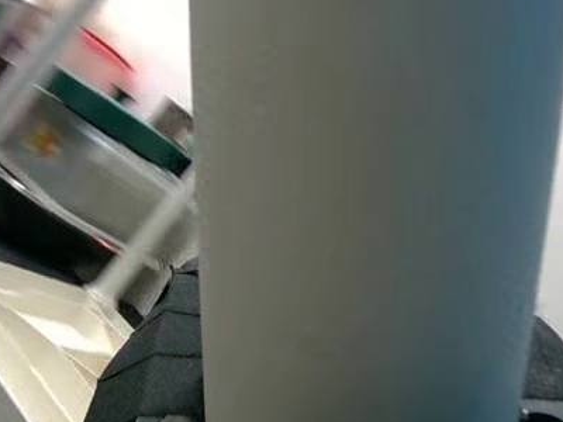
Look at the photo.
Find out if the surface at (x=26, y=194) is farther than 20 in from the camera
Yes
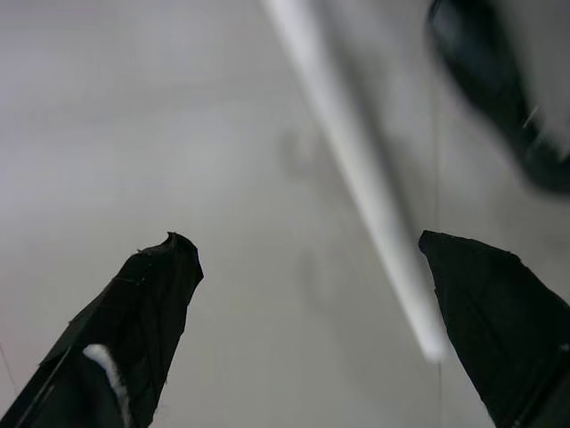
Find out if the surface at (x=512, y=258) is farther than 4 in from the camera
No
